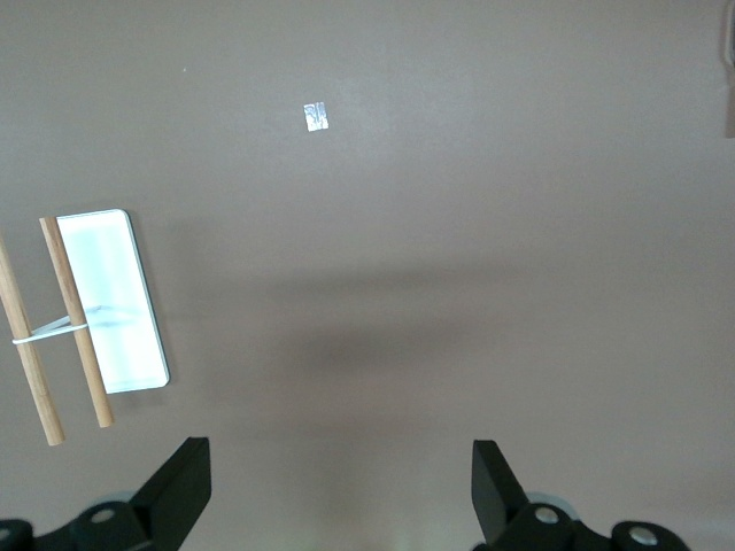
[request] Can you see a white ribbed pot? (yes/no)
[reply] no
